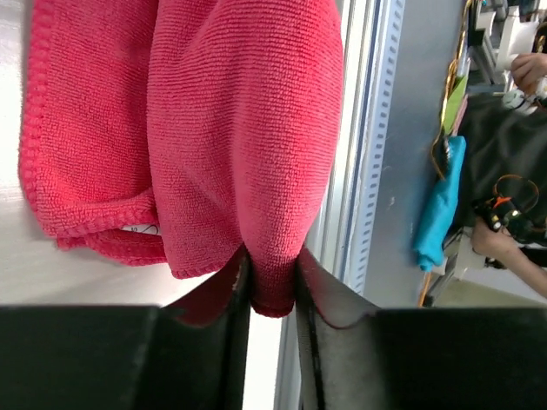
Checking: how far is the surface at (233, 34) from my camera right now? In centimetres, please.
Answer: 10.4 centimetres
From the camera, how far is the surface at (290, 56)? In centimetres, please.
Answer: 10.1 centimetres
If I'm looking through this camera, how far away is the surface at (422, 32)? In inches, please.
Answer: 16.8 inches
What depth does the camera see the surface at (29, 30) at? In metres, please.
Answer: 0.115 metres
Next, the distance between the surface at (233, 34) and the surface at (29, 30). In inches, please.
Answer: 2.8 inches
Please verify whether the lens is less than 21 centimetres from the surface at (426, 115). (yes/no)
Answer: no
